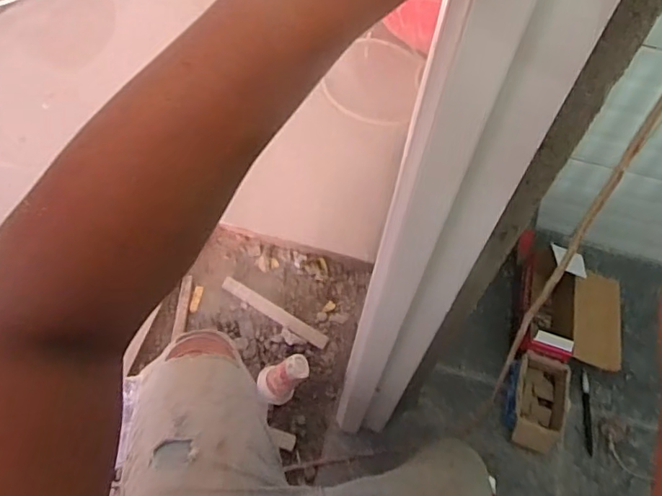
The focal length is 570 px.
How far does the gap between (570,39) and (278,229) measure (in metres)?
1.087

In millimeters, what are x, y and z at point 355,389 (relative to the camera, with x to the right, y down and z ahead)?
(34, 193, 770)

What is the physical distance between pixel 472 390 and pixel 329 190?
23.38 inches

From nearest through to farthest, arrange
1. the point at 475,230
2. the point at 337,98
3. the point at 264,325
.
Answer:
the point at 475,230 < the point at 264,325 < the point at 337,98

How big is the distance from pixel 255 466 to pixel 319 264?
51.9cm

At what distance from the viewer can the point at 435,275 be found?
496 mm

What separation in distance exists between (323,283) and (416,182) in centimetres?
72.6

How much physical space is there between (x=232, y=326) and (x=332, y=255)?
0.785 ft

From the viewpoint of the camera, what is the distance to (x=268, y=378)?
951mm

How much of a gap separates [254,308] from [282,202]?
0.386 metres

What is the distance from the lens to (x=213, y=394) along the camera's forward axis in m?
0.678

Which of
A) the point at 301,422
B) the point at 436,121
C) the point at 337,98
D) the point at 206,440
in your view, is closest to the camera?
the point at 436,121

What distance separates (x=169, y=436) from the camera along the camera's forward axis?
24.79 inches

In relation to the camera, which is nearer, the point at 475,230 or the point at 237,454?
the point at 475,230

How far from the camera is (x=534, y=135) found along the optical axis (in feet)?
1.161

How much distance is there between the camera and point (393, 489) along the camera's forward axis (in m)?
0.697

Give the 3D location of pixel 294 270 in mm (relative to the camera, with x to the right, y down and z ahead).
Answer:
(-71, 44, 1102)

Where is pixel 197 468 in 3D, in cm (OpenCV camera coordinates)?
(-14.3, 23.7, 60.7)

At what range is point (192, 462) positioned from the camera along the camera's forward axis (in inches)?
23.95

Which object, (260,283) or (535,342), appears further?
(260,283)

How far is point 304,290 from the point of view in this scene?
43.19 inches

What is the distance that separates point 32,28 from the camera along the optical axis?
140.3 cm

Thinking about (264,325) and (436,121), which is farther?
(264,325)
